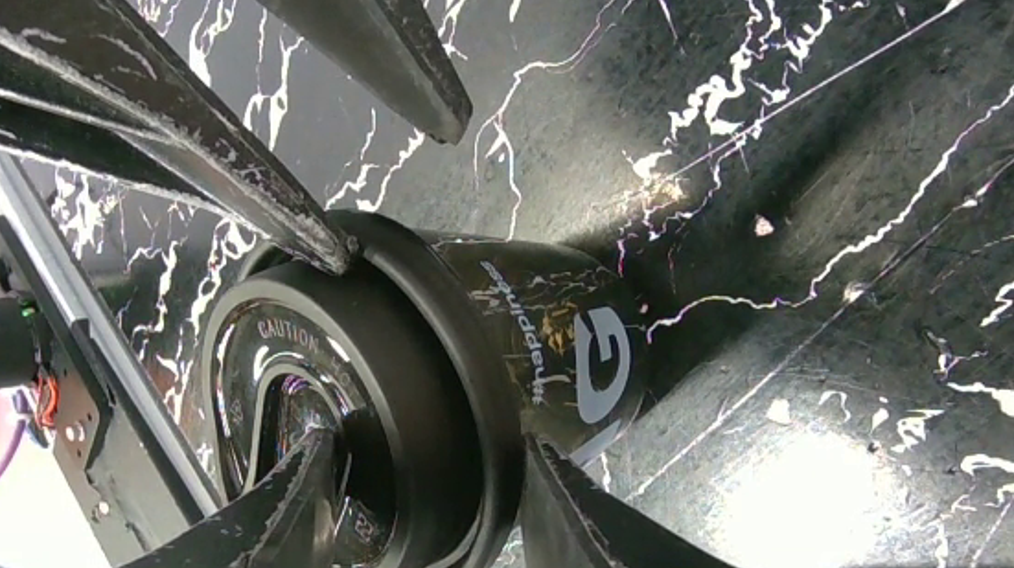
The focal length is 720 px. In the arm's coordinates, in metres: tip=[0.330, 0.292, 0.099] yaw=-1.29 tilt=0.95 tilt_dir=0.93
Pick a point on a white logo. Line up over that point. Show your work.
White logo: pixel (593, 401)
Where the gripper would land: (431, 447)
Offset right in the image ≈ 0.013 m
Offset up in the image ≈ 0.003 m
Image right, in the arm's axes = (cos(yaw), sin(yaw)) = (cos(-1.29), sin(-1.29)) = (0.277, -0.961)
Image up, in the arm's axes = (-sin(yaw), cos(yaw)) = (0.961, 0.277)
Move = offset right × image right + offset up × image up = 0.013 × (0.277, -0.961) + 0.003 × (0.961, 0.277) = (0.006, -0.012) m
New position = tip + move = (0.330, 0.292) + (0.006, -0.012) = (0.336, 0.280) m
Distance to move = √(0.006² + (-0.012)²) = 0.013 m
Lined up before the move (within 0.02 m)? 0.013 < 0.02, so yes
